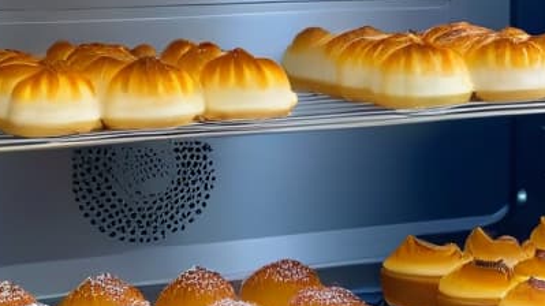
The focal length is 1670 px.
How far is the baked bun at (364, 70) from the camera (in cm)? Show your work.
Edges: (396, 33), (345, 99)
Real size ≈ 7.7 cm
Size in pixels = √((396 − 345)² + (99 − 33)²) = 83 px
Distance = focal length × real size ÷ size in pixels = 1670 × 7.7 ÷ 83 = 154.9 cm
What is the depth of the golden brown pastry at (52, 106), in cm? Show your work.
Edges: (6, 108), (101, 108)
Real size ≈ 7.5 cm
Size in pixels = 101 − 6 = 95 px
Distance = focal length × real size ÷ size in pixels = 1670 × 7.5 ÷ 95 = 131.8 cm
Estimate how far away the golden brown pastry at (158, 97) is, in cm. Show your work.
Edges: (101, 99), (203, 99)
Real size ≈ 8.4 cm
Size in pixels = 203 − 101 = 102 px
Distance = focal length × real size ÷ size in pixels = 1670 × 8.4 ÷ 102 = 137.5 cm
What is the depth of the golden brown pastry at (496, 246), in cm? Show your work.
Edges: (466, 239), (528, 257)
Real size ≈ 6.3 cm
Size in pixels = √((528 − 466)² + (257 − 239)²) = 65 px
Distance = focal length × real size ÷ size in pixels = 1670 × 6.3 ÷ 65 = 161.9 cm
